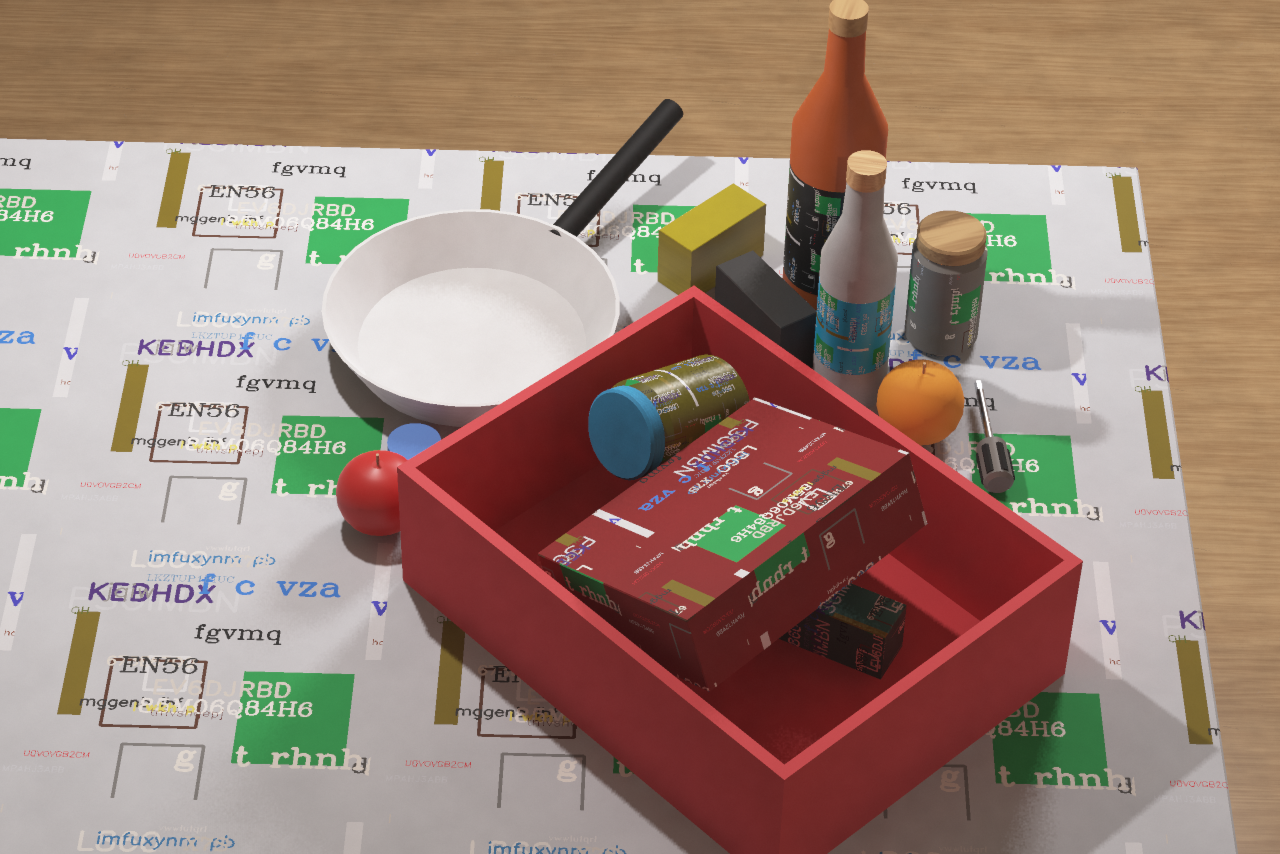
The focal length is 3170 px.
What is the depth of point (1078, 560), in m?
2.253
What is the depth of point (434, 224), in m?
2.635
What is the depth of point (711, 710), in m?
2.145
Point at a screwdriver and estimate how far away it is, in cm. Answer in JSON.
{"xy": [992, 452], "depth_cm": 246.9}
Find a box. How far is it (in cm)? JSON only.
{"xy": [738, 538], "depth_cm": 221.3}
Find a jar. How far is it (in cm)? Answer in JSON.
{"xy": [946, 283], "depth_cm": 252.3}
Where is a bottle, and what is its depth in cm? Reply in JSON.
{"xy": [857, 286], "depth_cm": 244.4}
